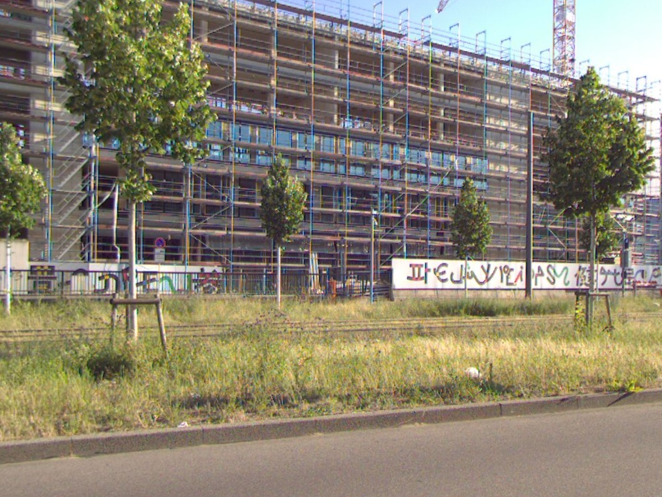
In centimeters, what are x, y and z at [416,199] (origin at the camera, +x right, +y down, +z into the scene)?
(714, -388, 5669)

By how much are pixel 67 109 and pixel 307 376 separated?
5.02 m

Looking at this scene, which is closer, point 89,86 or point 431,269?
point 89,86

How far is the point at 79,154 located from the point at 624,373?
1539 inches

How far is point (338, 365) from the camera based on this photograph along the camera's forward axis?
346 inches

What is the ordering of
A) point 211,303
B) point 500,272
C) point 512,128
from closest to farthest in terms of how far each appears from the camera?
point 211,303 < point 500,272 < point 512,128

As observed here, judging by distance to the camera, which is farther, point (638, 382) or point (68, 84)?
point (68, 84)

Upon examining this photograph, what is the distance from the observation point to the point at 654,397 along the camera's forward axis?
24.6 feet

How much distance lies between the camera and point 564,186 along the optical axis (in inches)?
557

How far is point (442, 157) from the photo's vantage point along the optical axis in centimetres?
5717

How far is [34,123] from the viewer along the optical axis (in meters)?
42.0

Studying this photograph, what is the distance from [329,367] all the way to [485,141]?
55927 mm

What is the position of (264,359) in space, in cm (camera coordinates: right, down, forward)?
(-84, 135, 862)

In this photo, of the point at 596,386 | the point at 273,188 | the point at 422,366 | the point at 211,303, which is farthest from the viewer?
the point at 273,188

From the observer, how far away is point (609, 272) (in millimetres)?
59411

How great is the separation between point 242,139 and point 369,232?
13128 mm

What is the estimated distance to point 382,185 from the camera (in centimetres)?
5519

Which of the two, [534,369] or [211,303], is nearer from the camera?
[534,369]

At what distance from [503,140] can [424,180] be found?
10.3 meters

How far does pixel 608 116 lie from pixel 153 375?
10832mm

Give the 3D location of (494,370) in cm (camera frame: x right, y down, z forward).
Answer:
(208, 148, 858)

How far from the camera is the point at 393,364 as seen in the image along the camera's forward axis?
8412mm

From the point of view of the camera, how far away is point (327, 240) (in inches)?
2074
